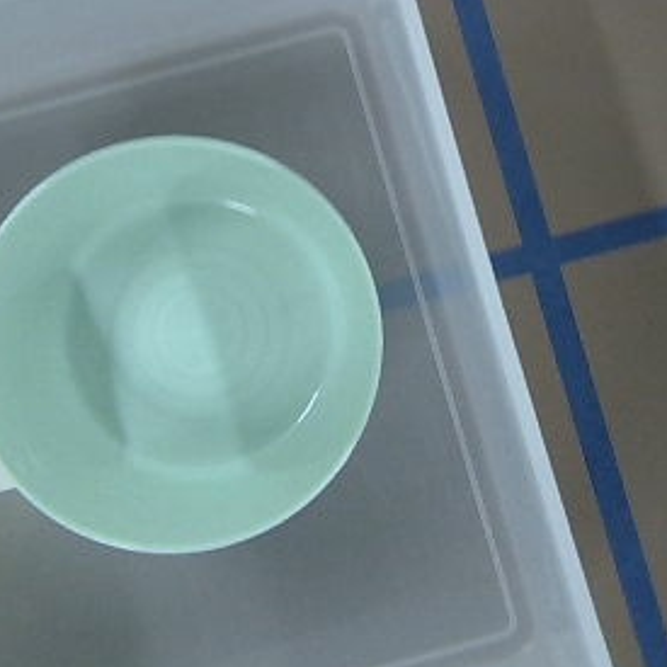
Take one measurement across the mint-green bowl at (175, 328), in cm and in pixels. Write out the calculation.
Physical size ~ 11.8 cm
Edge pixels: (170, 137), (170, 551)
Size in pixels = 551 - 137 = 414 px
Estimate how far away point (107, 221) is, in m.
0.363
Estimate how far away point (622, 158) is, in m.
0.377
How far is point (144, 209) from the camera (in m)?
0.364
